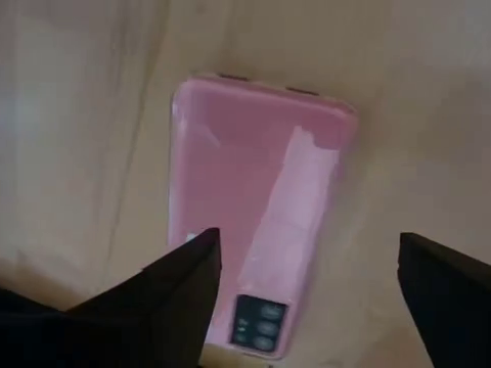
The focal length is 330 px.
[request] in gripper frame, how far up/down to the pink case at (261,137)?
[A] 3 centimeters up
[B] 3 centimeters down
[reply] A
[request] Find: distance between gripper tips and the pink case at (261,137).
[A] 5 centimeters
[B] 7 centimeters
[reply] A
